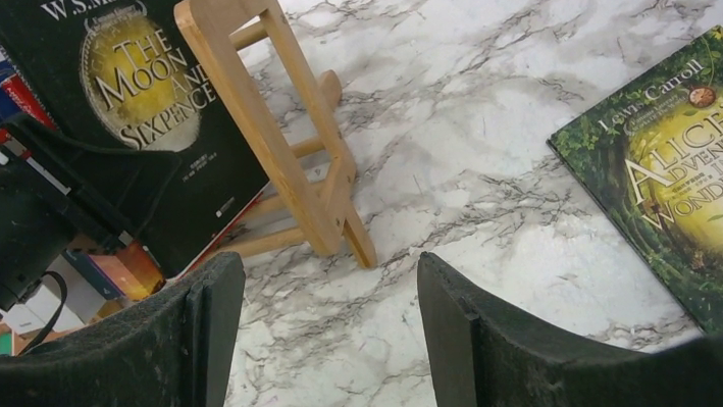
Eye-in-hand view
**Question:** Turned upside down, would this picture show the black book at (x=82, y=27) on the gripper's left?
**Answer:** no

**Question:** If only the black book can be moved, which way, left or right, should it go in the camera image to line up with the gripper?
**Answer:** right

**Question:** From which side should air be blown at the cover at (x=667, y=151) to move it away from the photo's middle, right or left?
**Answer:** left

